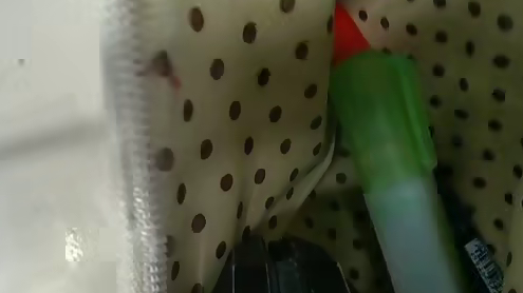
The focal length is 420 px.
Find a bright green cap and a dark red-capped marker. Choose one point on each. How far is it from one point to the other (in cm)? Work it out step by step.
Bright green cap: at (376, 99), depth ≈ 8.7 cm
Dark red-capped marker: at (351, 41), depth ≈ 9.4 cm
Gap in the image plane ≈ 1.5 cm
Depth gap = 9.4 - 8.7 = 0.7 cm
Distance = √(gap in the image plane² + depth gap²) = √(1.5² + 0.7²) = 1.7 cm
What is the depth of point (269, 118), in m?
0.08
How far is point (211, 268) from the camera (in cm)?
7.7
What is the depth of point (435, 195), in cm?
9.2
